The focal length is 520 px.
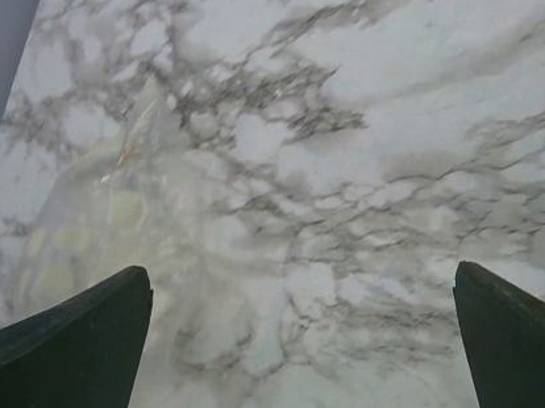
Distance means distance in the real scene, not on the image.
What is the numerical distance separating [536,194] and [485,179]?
31mm

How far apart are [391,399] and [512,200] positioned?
0.141 meters

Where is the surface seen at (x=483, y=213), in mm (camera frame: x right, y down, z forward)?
(127, 6, 300)

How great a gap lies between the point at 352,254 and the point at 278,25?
212 millimetres

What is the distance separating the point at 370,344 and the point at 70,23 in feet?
1.811

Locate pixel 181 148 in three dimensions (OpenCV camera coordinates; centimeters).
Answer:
(-8.2, -5.1, 48.0)

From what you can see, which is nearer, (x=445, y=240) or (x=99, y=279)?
(x=445, y=240)

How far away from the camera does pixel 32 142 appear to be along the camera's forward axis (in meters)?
0.650

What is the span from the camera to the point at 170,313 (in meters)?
0.442

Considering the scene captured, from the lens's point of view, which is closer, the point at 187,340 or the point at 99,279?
the point at 187,340

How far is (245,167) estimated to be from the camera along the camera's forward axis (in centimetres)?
42.6

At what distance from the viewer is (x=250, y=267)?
400 millimetres

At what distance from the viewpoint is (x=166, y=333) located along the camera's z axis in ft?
1.445

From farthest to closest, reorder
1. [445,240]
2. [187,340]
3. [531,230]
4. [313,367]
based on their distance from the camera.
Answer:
[187,340] → [313,367] → [445,240] → [531,230]

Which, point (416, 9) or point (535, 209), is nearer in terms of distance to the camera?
point (535, 209)

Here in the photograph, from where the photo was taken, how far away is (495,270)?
288 mm

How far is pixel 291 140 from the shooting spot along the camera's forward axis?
1.322 ft

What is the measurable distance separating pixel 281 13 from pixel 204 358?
0.290 metres

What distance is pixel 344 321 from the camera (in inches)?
13.44

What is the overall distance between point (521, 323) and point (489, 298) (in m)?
0.019

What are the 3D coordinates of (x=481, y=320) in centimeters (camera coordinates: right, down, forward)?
(5.0, 2.8, 12.0)

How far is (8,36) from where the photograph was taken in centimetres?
75.7

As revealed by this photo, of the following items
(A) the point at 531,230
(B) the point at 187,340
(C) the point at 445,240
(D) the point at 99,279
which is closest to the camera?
(A) the point at 531,230
